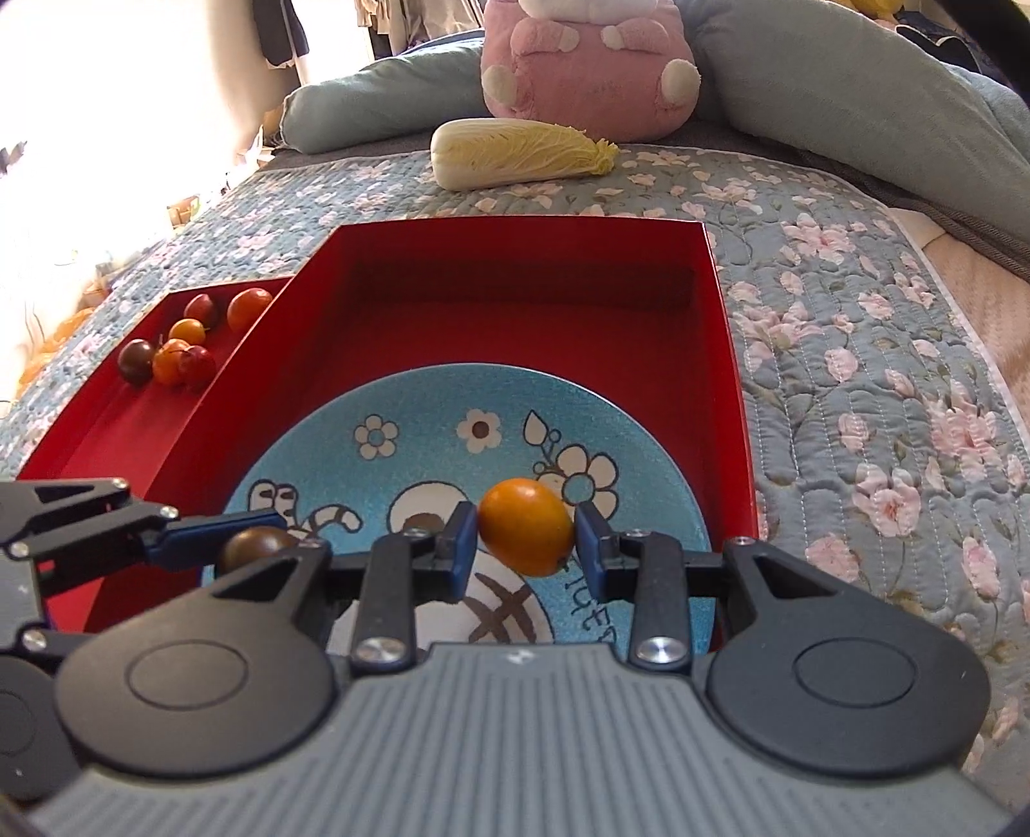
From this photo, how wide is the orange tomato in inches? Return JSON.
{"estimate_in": 1.3}
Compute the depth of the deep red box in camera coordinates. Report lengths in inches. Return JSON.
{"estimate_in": 12.1}
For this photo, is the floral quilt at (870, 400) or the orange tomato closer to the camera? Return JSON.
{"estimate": "orange tomato"}
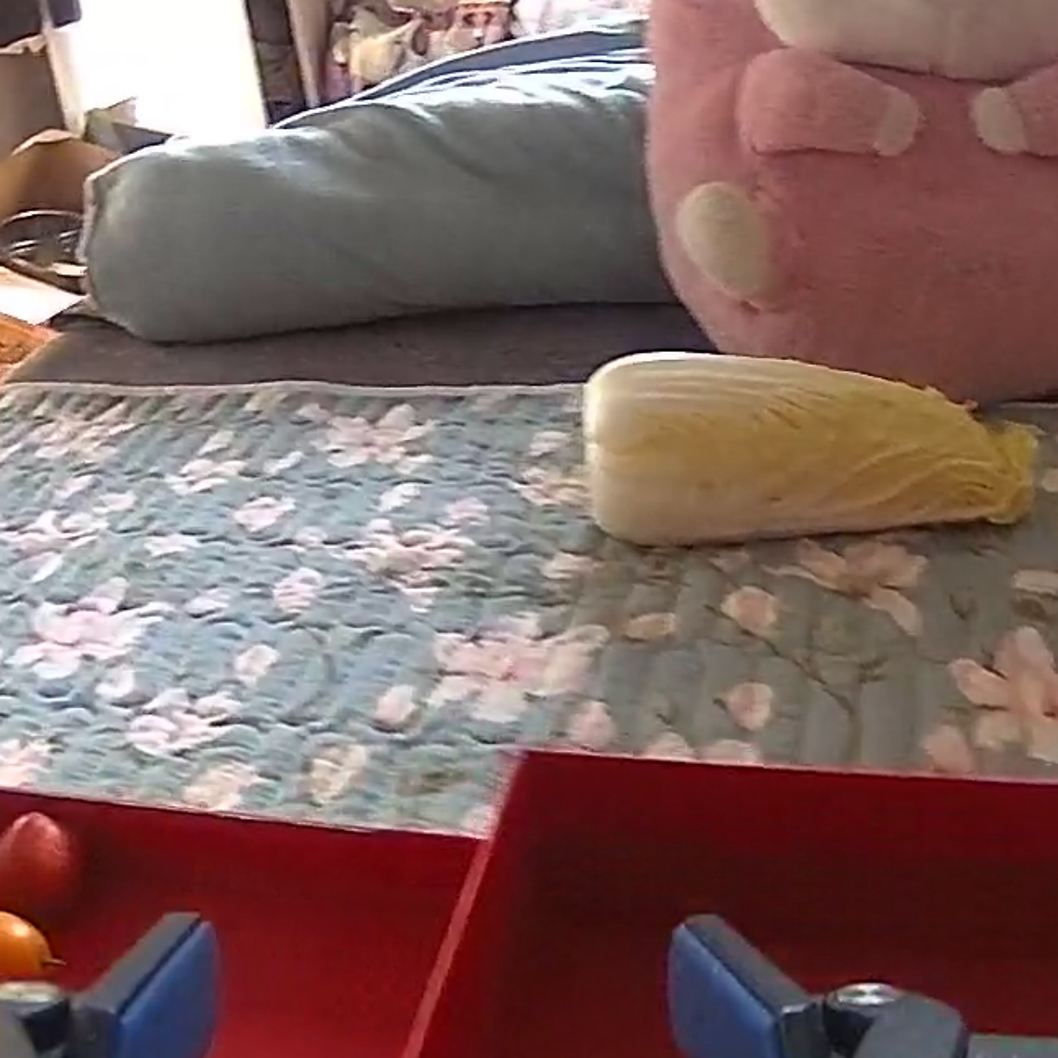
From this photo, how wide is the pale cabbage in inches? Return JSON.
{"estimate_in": 2.8}
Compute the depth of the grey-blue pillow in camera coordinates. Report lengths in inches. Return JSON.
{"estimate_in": 30.4}
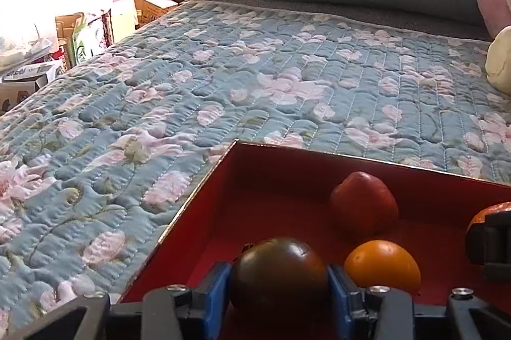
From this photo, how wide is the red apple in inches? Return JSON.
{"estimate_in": 1.2}
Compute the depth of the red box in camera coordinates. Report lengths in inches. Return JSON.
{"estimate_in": 6.9}
